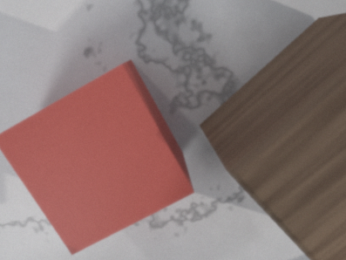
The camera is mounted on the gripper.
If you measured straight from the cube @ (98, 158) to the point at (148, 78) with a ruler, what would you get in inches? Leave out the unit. 1.4
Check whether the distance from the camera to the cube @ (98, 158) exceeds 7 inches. no
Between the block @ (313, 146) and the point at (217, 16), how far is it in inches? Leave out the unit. 1.9
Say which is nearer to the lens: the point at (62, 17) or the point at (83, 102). point at (83, 102)
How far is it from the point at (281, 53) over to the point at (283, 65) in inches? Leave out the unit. 0.4
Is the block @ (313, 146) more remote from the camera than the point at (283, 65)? no
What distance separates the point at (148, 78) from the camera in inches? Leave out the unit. 3.9
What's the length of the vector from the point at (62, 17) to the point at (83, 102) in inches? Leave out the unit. 1.4
